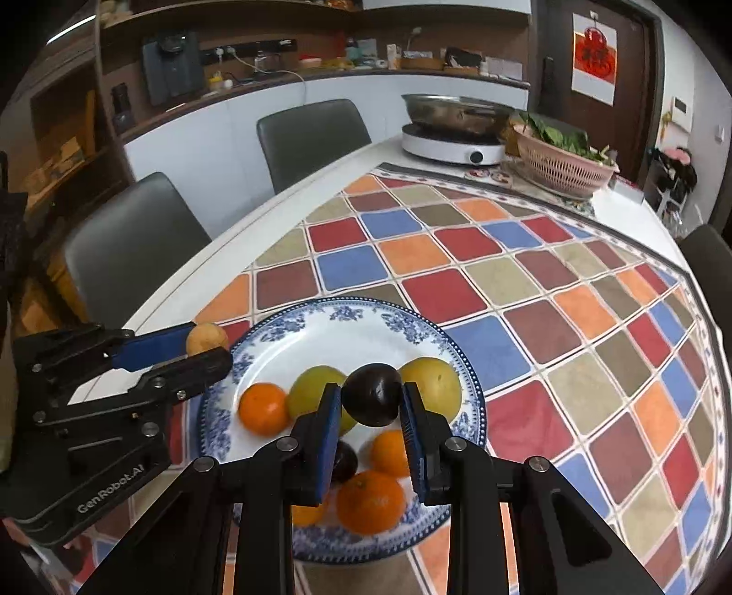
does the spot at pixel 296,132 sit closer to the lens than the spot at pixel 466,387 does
Nope
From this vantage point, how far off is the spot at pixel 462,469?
~63 mm
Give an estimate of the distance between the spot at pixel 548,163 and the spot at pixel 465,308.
~394 mm
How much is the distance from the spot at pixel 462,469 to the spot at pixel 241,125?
~1101 mm
